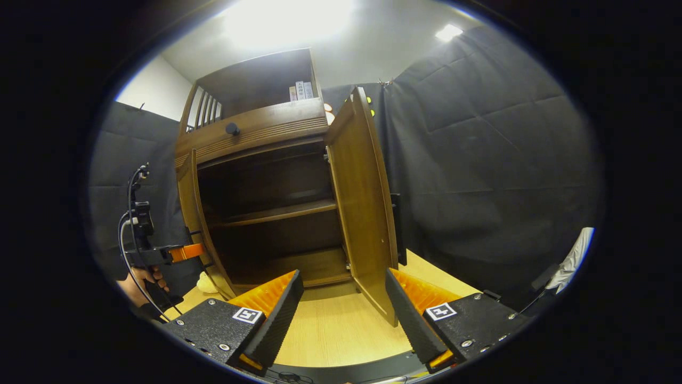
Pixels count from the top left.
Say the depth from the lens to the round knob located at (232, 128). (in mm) ~384 mm
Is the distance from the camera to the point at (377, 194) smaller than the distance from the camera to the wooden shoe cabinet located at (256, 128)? Yes
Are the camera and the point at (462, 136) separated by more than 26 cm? Yes
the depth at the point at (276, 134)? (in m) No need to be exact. ~0.45 m
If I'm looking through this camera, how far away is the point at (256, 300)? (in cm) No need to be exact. ~9 cm
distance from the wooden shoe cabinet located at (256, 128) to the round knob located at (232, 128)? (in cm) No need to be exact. ~8 cm
